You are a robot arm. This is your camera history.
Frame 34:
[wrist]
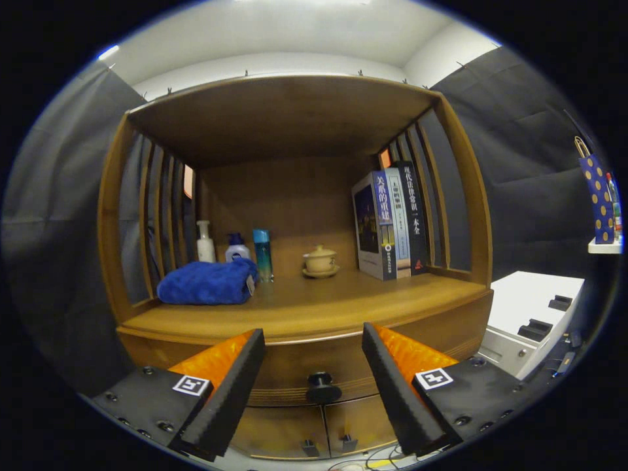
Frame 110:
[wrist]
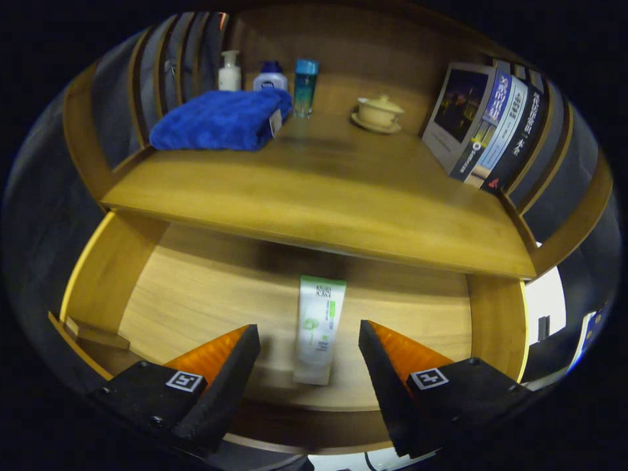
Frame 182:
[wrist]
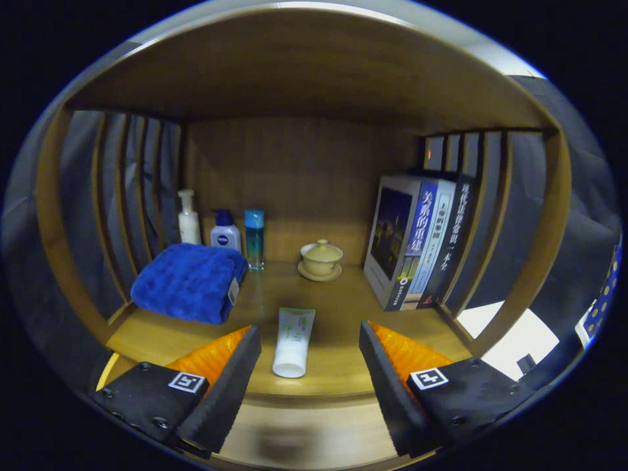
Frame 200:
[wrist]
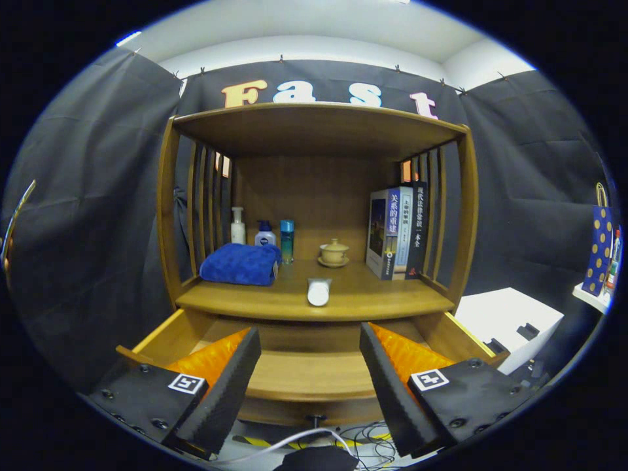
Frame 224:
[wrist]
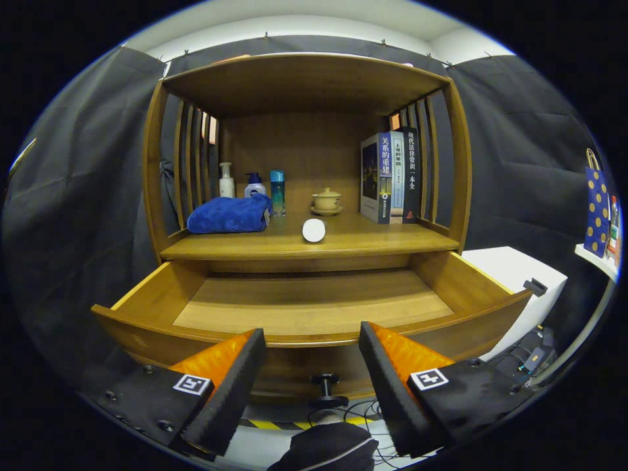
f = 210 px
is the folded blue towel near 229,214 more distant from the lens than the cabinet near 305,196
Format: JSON {"estimate": false}
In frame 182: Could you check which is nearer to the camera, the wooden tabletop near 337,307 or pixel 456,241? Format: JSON {"estimate": "pixel 456,241"}
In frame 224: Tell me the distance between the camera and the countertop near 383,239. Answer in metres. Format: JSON {"estimate_m": 0.377}
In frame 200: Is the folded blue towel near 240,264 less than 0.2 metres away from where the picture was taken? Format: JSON {"estimate": false}
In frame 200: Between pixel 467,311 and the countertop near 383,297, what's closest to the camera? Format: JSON {"estimate": "countertop near 383,297"}
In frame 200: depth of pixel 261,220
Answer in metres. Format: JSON {"estimate_m": 0.653}
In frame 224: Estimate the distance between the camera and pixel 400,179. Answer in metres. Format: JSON {"estimate_m": 0.447}
